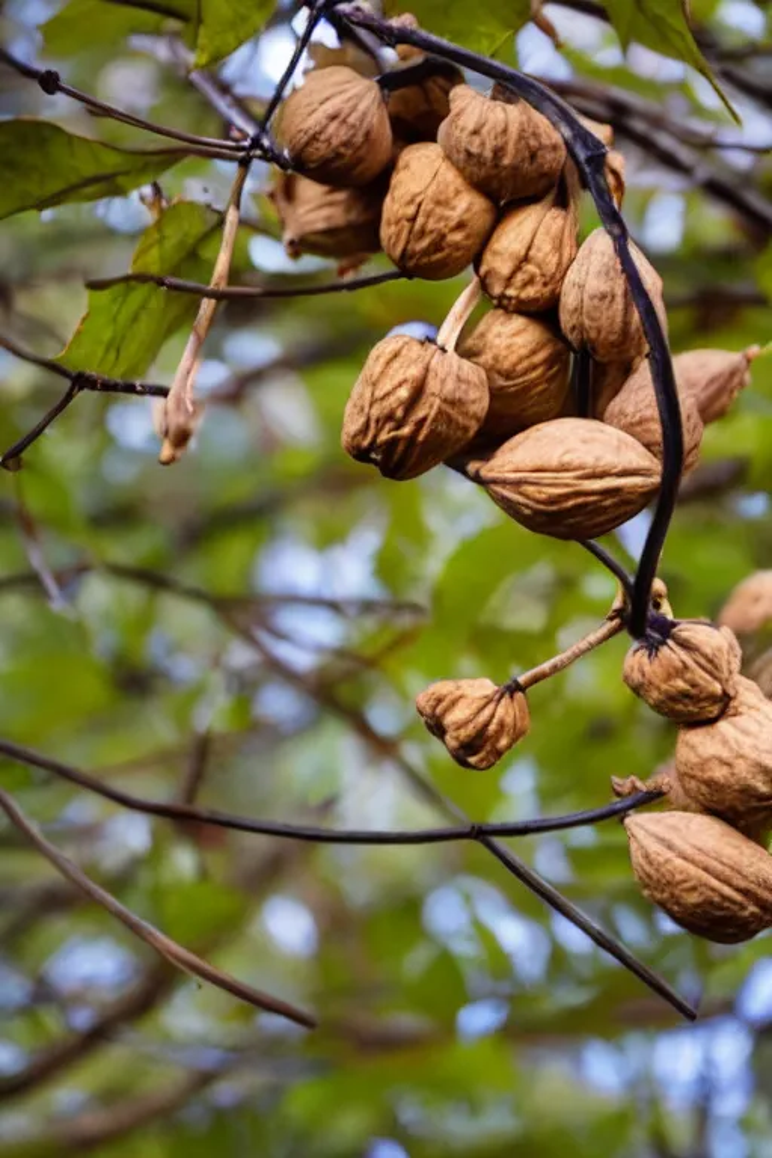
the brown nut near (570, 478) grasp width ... 3cm
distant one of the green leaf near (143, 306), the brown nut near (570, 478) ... the green leaf
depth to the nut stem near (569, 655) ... 47cm
